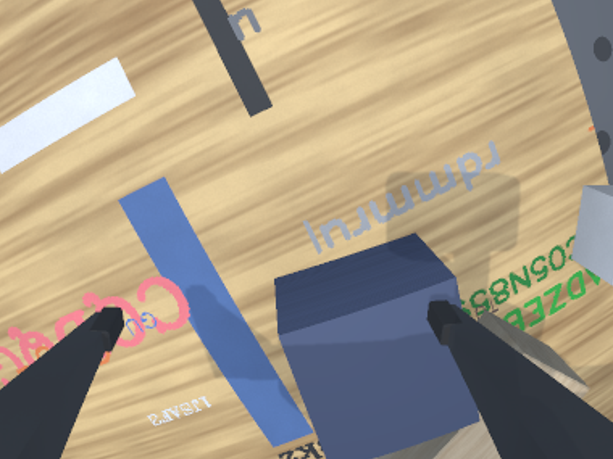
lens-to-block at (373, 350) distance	163 mm
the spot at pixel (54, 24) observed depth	163 mm
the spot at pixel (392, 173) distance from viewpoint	193 mm
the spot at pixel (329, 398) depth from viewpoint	168 mm
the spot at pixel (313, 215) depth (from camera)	195 mm
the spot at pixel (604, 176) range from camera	203 mm
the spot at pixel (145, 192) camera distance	187 mm
